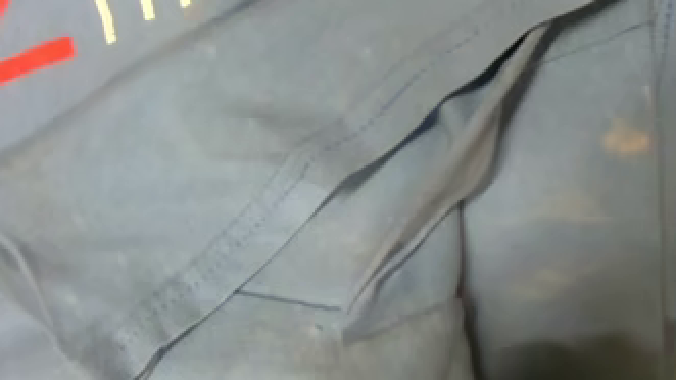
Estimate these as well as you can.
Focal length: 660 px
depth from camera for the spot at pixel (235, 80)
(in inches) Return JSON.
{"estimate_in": 7}
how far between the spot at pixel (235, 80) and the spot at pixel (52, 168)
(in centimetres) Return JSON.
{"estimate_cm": 7}
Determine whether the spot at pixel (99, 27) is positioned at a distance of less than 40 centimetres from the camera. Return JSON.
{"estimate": true}
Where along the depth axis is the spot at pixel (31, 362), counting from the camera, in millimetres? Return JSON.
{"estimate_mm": 211}
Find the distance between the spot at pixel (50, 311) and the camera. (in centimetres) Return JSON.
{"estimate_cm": 21}
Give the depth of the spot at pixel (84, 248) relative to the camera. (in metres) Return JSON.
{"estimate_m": 0.21}
